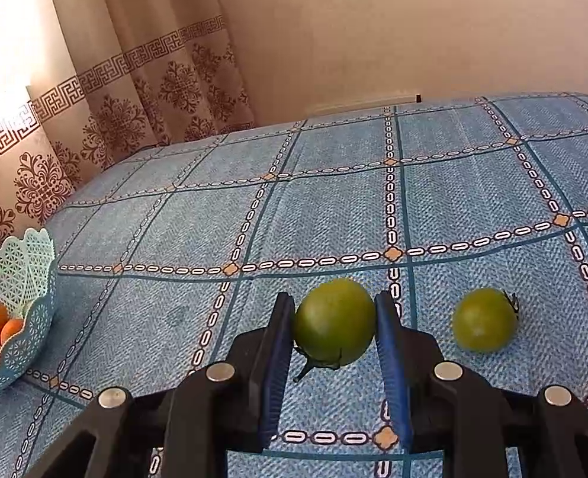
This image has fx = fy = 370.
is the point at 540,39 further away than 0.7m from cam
Yes.
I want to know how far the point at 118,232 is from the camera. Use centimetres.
Approx. 37.6cm.
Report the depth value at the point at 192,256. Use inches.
Approx. 12.5in.
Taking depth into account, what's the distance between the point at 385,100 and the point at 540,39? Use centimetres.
Approx. 59.0cm.
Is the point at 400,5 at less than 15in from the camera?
No.
